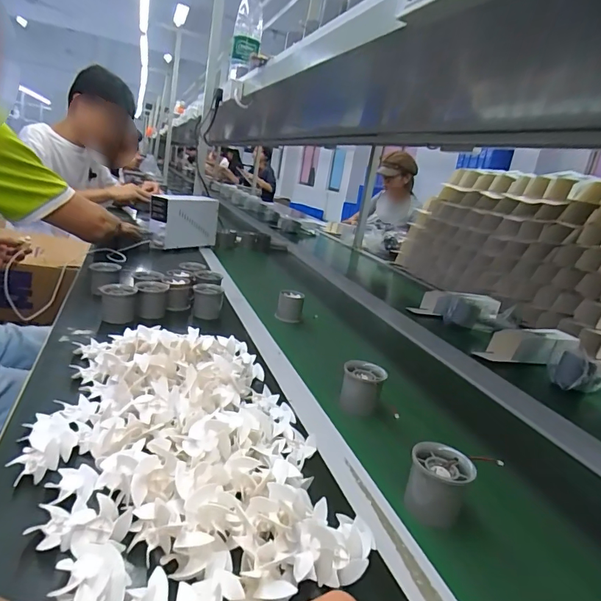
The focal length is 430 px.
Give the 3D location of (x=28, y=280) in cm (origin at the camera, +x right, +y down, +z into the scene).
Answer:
(-68.2, -5.0, 108.9)

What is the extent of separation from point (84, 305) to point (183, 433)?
55.2 cm

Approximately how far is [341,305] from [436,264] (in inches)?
20.20

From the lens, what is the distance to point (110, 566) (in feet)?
0.917

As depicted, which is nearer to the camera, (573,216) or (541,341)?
(541,341)

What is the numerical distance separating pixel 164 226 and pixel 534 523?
1102mm

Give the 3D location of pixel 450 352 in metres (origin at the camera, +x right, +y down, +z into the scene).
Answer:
(0.294, 0.102, 0.850)

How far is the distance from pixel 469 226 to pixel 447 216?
0.406ft

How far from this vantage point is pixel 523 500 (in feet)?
1.507

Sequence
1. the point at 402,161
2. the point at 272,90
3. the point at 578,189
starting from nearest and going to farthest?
1. the point at 578,189
2. the point at 402,161
3. the point at 272,90

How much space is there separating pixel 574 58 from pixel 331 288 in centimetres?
81.3

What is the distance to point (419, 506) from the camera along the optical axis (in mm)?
399

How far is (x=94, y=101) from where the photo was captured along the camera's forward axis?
147.5 centimetres

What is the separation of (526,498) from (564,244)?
0.804 meters

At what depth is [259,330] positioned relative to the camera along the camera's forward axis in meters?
0.774

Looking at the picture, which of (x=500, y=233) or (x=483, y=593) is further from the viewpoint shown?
(x=500, y=233)

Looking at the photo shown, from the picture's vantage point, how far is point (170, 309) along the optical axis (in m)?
0.799

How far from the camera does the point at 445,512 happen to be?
0.391 meters

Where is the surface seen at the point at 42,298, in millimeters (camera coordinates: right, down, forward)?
(-656, -4, 1104)

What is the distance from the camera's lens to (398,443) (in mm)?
546

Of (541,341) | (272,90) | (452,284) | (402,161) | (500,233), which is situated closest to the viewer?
(541,341)

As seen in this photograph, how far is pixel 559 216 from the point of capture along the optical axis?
3.480ft

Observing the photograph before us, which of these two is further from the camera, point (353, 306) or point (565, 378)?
point (353, 306)
